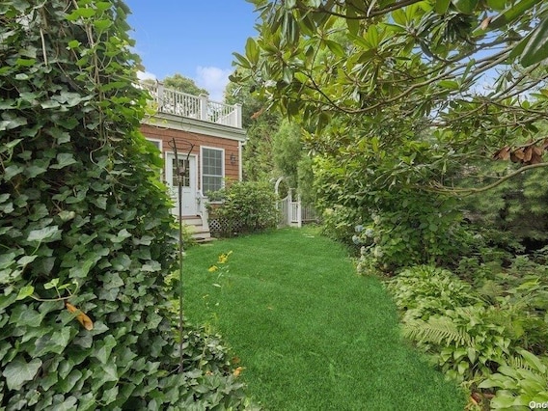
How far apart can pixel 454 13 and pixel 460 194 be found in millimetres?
1808

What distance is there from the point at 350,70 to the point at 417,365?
2.15 m

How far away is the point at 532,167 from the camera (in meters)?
1.89

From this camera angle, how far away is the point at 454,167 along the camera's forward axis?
3.62 m

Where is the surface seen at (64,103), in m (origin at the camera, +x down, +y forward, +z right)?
(-0.39, 1.12, -0.80)

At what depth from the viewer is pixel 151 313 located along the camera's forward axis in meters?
1.28

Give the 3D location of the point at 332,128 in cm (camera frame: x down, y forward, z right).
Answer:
(-83, 307, 63)

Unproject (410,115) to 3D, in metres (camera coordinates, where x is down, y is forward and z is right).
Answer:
(-0.78, 2.43, 1.18)

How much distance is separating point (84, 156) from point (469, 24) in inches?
65.3

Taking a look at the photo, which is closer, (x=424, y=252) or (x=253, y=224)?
(x=424, y=252)

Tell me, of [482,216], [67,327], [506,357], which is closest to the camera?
[67,327]

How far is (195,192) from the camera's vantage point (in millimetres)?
8706

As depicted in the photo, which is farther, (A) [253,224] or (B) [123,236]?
(A) [253,224]

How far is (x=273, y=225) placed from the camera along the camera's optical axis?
9185 millimetres

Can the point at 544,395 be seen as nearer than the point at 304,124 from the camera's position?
Yes

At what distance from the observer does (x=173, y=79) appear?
2062cm

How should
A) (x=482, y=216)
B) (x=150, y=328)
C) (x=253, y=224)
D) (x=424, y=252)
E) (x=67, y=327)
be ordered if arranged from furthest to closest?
(x=253, y=224), (x=482, y=216), (x=424, y=252), (x=150, y=328), (x=67, y=327)

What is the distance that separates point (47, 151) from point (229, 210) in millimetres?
7116

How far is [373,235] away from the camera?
4.11 m

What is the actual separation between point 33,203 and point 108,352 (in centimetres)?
63

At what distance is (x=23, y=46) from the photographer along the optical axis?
1.09 metres

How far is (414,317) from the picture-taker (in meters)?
2.63

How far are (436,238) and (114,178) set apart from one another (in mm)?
3905
